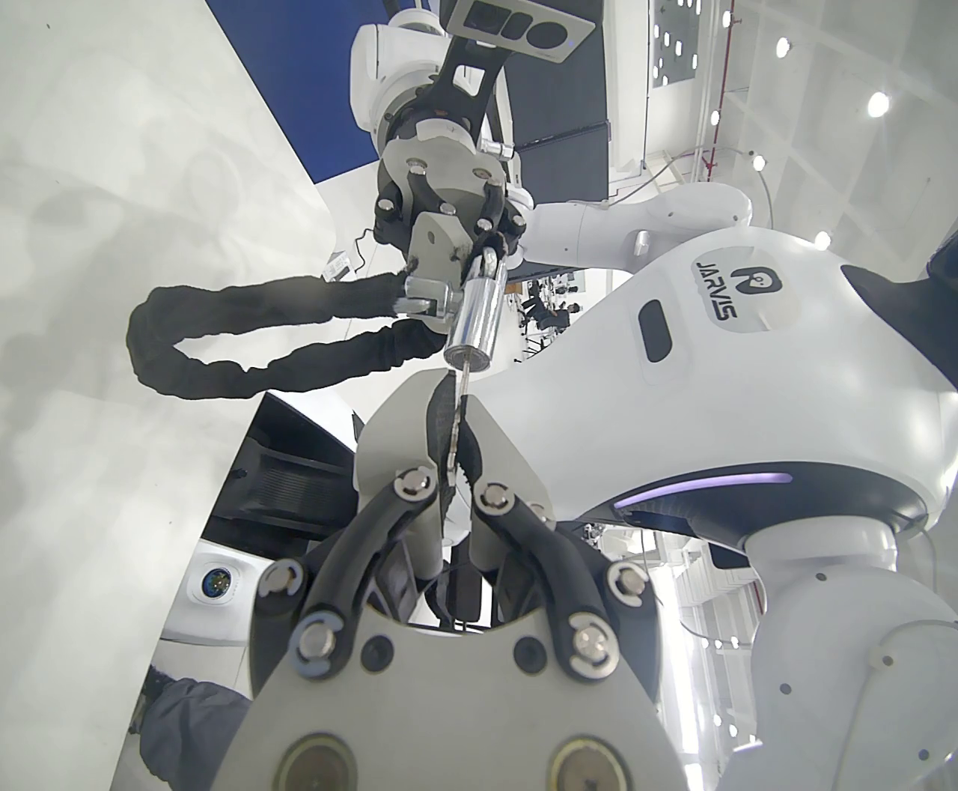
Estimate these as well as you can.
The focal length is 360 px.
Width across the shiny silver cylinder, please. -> ~1.5 centimeters
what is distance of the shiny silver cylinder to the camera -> ~13.0 centimeters
